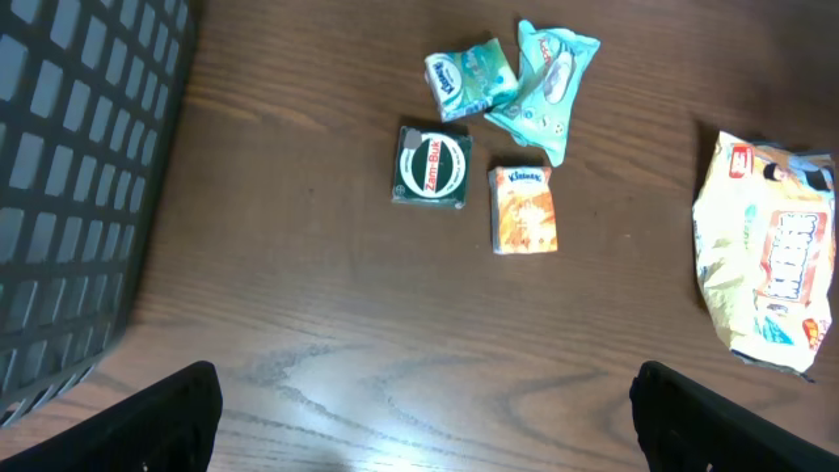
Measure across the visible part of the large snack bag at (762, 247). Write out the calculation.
Actual size ≈ 19.6 cm
Opposite edges: (756, 362), (769, 145)
Apparent size = √((769 − 756)² + (362 − 145)²) = 217 px
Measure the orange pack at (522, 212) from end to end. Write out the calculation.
Actual size ≈ 7.2 cm
Opposite edges: (520, 167), (525, 252)
Apparent size = √((525 − 520)² + (252 − 167)²) = 85 px
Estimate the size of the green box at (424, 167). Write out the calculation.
Actual size ≈ 6.1 cm
Opposite edges: (395, 164), (467, 173)
Apparent size = √((467 − 395)² + (173 − 164)²) = 73 px
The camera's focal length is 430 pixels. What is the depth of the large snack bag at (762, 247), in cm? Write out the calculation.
Depth = focal length × actual size / apparent size = 430 × 19.6 / 217 = 38.8 cm
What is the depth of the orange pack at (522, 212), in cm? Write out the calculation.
Depth = focal length × actual size / apparent size = 430 × 7.2 / 85 = 36.4 cm
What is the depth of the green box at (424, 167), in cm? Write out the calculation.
Depth = focal length × actual size / apparent size = 430 × 6.1 / 73 = 35.9 cm
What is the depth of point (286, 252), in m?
0.369
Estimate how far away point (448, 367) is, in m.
0.375
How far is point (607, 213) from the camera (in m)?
0.398
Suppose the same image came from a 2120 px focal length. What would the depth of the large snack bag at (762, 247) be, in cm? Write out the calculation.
Depth = focal length × actual size / apparent size = 2120 × 19.6 / 217 = 191.5 cm
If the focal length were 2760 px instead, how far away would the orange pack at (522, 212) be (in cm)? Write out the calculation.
Depth = focal length × actual size / apparent size = 2760 × 7.2 / 85 = 233.8 cm
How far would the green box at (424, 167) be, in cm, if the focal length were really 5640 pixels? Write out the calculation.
Depth = focal length × actual size / apparent size = 5640 × 6.1 / 73 = 471.3 cm
